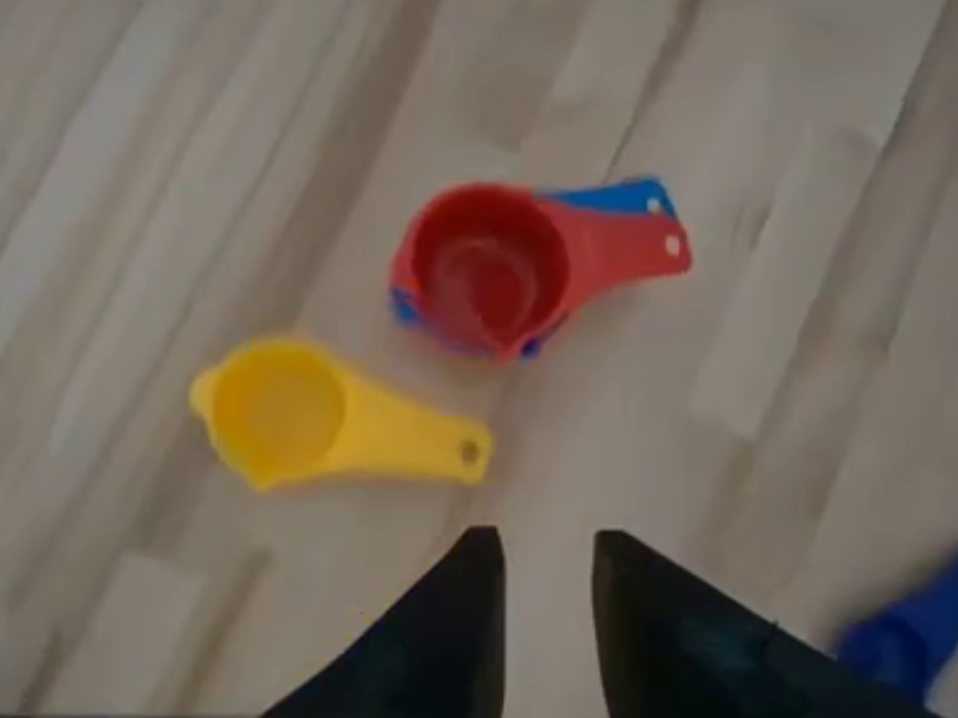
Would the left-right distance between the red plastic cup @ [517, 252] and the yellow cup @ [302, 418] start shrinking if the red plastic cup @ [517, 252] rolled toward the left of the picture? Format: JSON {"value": "yes"}
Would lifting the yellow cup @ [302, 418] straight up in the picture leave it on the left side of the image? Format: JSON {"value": "yes"}
